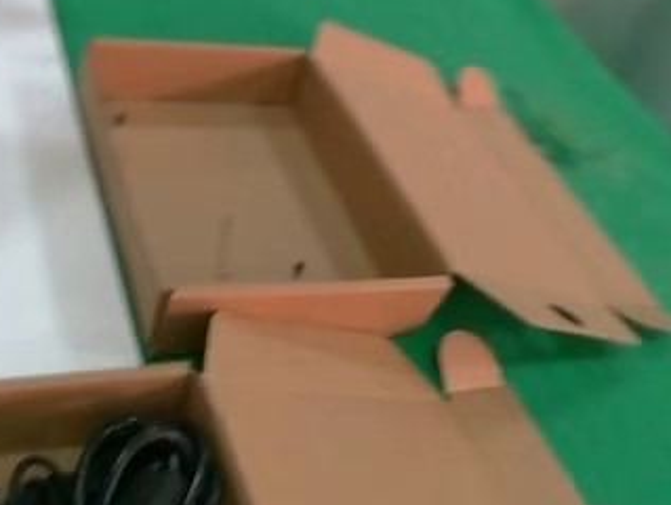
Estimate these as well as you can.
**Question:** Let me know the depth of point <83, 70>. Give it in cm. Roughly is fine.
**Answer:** Around 58 cm.

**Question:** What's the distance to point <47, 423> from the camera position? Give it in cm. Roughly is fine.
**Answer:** Around 37 cm.

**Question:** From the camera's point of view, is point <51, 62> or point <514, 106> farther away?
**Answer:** Point <514, 106>.

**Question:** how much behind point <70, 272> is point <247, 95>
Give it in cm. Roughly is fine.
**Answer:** Around 19 cm.

